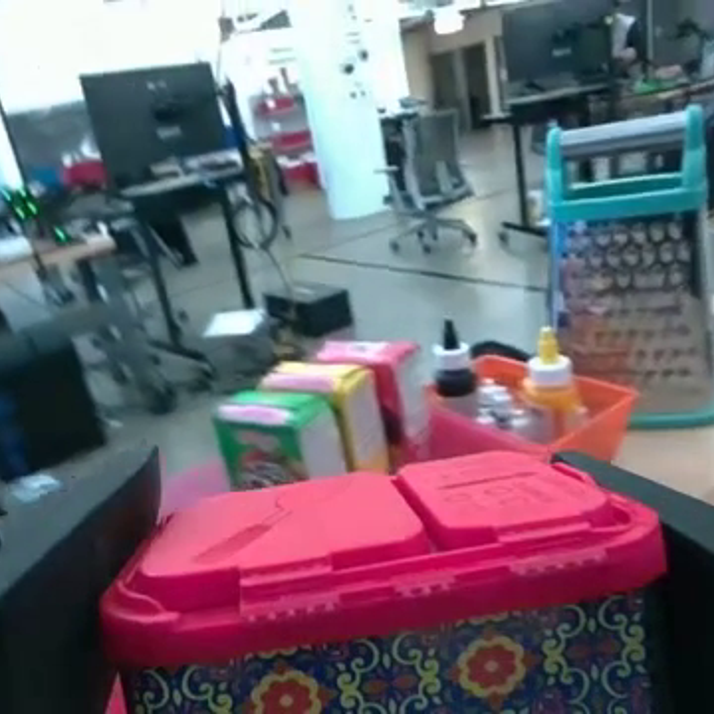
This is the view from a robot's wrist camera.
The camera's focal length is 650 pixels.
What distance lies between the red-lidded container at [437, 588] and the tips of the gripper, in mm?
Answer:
I estimate 43 mm.
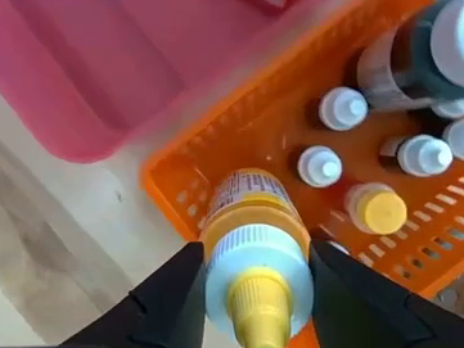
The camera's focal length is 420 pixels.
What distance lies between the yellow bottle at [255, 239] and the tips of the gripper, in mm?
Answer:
I estimate 12 mm.
